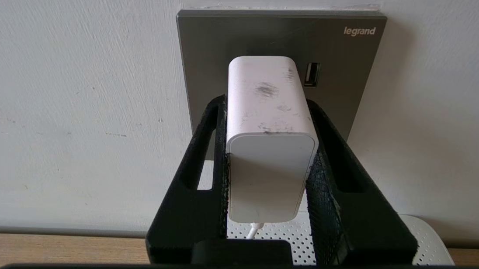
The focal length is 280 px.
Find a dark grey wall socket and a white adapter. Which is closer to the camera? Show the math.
Dark grey wall socket: pixel (343, 61), depth ≈ 13.6 cm
White adapter: pixel (264, 100), depth ≈ 10.4 cm
Comparison: 10.4 < 13.6
Closer to the camera: white adapter
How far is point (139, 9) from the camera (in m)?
0.14
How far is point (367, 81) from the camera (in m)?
0.15
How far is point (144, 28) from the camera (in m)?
0.14
